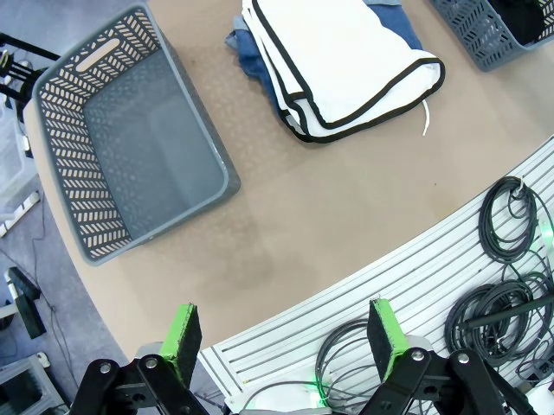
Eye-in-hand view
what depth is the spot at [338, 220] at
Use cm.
44.5cm
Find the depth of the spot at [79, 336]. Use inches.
58.1in
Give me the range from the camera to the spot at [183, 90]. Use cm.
32.9cm
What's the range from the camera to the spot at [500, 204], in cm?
54.9cm
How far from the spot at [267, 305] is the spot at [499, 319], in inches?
19.5in
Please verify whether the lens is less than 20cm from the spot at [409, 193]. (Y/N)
N
